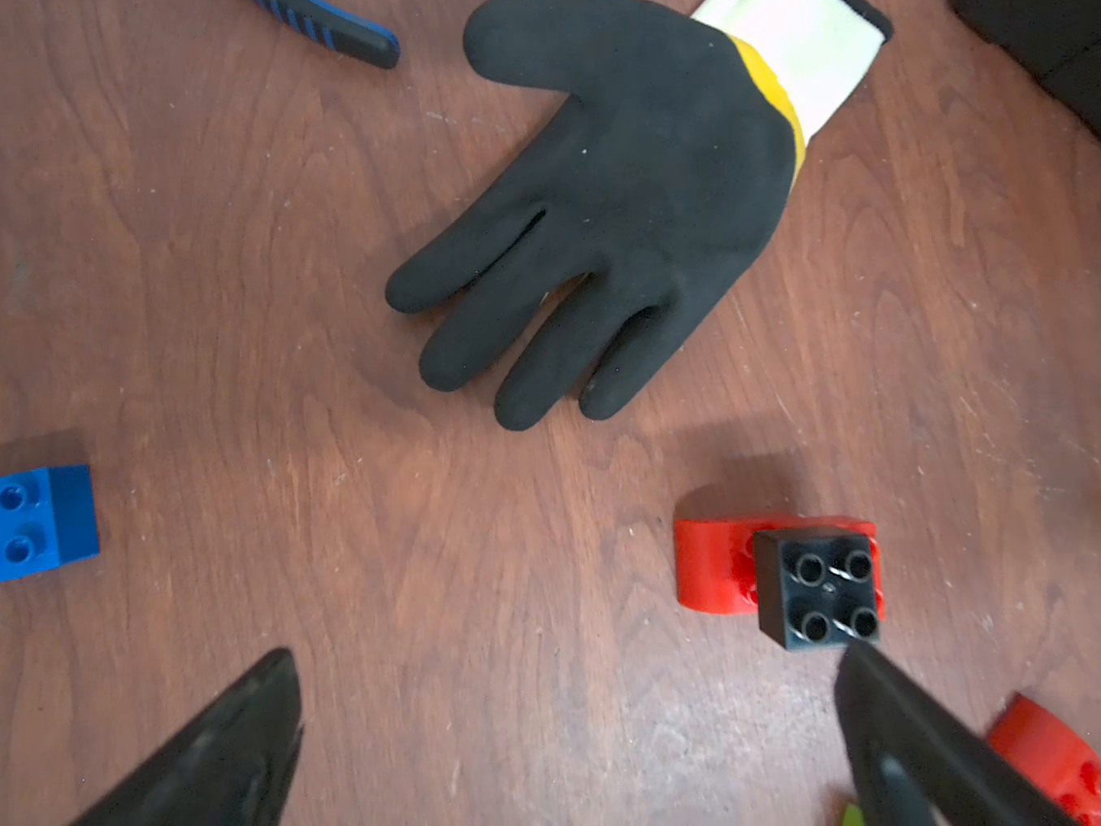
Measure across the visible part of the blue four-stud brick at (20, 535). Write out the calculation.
Real size ≈ 3.1 cm
Opposite edges: (6, 476), (30, 574)
Size in the image = √((30 - 6)² + (574 - 476)²) = 101 px
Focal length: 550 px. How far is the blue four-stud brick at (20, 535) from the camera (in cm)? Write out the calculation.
Depth = focal length × real size / size in the image = 550 × 3.1 / 101 = 16.9 cm
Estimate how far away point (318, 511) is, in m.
0.209
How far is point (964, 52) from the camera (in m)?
0.274
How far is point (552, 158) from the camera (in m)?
0.223
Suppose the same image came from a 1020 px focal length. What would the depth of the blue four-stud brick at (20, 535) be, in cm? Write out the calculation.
Depth = focal length × real size / size in the image = 1020 × 3.1 / 101 = 31.3 cm
